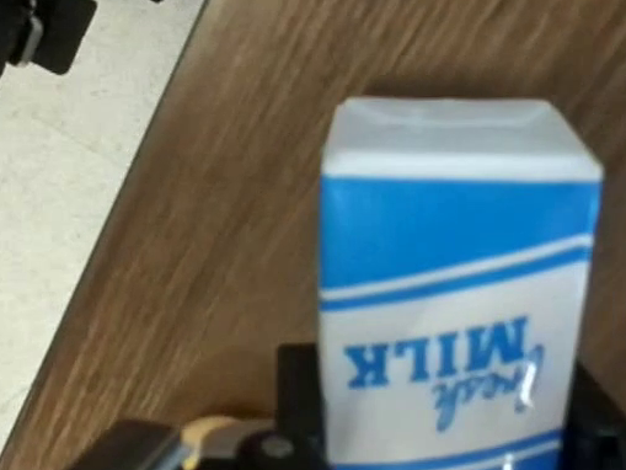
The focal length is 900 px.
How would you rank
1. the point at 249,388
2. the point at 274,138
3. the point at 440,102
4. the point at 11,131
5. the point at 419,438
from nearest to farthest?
the point at 419,438 < the point at 440,102 < the point at 274,138 < the point at 249,388 < the point at 11,131

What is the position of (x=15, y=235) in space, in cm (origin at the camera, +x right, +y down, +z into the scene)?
(-33.6, 0.1, 101.1)

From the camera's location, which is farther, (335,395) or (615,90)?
(615,90)

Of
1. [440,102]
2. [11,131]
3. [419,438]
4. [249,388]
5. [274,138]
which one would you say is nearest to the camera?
[419,438]

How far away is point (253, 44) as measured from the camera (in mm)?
174

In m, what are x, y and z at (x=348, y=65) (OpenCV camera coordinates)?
(0.007, -0.032, 0.173)

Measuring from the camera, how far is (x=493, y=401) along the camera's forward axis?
0.464ft

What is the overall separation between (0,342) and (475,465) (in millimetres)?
1020

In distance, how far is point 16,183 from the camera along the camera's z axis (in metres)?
0.985

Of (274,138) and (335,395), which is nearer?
(335,395)

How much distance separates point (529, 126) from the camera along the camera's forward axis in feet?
0.480

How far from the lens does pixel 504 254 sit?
13.4 centimetres

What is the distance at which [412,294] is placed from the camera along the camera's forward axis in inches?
5.36

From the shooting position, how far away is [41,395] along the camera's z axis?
0.213m

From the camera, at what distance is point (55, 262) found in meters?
1.017

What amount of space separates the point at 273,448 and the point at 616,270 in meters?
0.090

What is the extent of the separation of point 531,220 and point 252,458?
5.3 cm

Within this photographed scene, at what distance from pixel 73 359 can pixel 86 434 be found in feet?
0.070

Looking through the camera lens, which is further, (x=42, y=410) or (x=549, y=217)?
(x=42, y=410)

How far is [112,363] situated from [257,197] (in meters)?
0.055

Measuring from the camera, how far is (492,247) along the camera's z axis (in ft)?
0.440

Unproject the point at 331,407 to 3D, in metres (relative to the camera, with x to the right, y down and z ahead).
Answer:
(0.003, 0.027, 0.142)

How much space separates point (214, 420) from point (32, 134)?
814 millimetres
